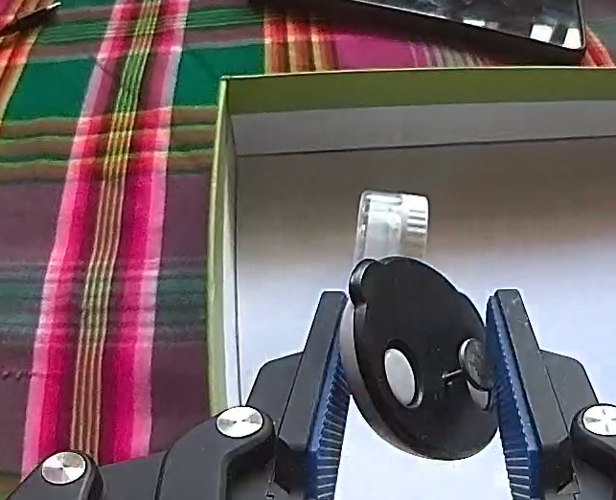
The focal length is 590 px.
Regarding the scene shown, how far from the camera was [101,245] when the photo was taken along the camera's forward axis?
7.45 inches

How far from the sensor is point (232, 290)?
0.546 ft

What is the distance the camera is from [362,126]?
0.644 feet

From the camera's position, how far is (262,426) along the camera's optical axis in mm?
83

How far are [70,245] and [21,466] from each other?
0.075 metres

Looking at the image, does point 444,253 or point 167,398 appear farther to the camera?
point 444,253

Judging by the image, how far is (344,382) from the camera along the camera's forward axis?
4.04 inches

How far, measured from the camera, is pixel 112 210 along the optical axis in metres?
0.196

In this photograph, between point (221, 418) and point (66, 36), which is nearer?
point (221, 418)

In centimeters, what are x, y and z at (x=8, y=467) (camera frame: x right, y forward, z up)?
(-8.7, 14.7, -6.4)

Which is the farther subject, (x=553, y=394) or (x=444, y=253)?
(x=444, y=253)

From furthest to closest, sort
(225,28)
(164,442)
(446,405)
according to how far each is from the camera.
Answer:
(225,28) > (164,442) > (446,405)

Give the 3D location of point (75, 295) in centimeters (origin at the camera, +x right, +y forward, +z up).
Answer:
(-7.4, 17.7, -1.6)

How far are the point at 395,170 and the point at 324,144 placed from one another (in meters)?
0.026

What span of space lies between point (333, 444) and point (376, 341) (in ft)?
0.071

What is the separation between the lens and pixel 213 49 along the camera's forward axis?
0.241 m

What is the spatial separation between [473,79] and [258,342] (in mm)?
108

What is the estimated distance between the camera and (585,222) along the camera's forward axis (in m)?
0.186

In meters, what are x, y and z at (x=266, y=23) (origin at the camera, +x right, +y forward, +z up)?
(-0.021, 0.250, 0.100)

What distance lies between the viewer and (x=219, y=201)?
16.0cm

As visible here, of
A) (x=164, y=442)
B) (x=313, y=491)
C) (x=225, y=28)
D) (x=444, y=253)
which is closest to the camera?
(x=313, y=491)

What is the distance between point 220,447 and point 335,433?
2.1 cm

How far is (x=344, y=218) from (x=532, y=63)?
12.2 cm
